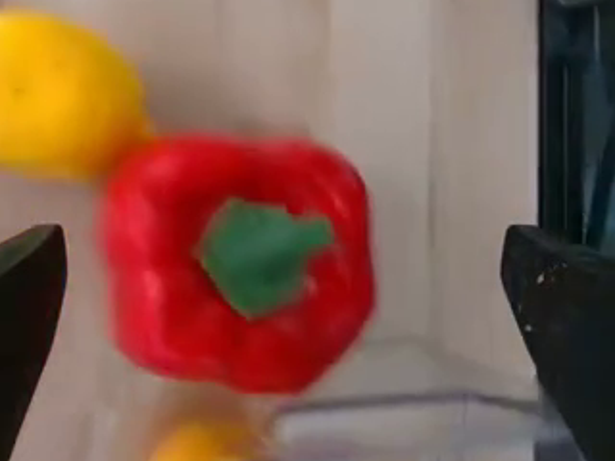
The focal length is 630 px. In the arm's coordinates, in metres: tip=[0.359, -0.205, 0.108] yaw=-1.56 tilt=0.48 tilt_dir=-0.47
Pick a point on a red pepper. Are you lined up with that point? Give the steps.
Red pepper: pixel (235, 256)
Going straight down, the gripper lands at: (234, 239)
Error right in the picture: about 0.000 m
Error up in the picture: about -0.004 m
Picture right, in the arm's axes = (cos(yaw), sin(yaw)) = (cos(-1.56), sin(-1.56)) = (0.011, -1.000)
Picture up, in the arm's axes = (-sin(yaw), cos(yaw)) = (1.000, 0.011)
Move = error right * picture right + error up * picture up = 0.000 * (0.011, -1.000) + (-0.004) * (1.000, 0.011) = (-0.004, 0.000) m
Goal = tip + move = (0.359, -0.205) + (-0.004, 0.000) = (0.355, -0.205) m
Distance to move = sqrt((-0.004)^2 + 0.000^2) = 0.004 m
Lined up (within 0.02 m)? 0.004 < 0.02, so yes
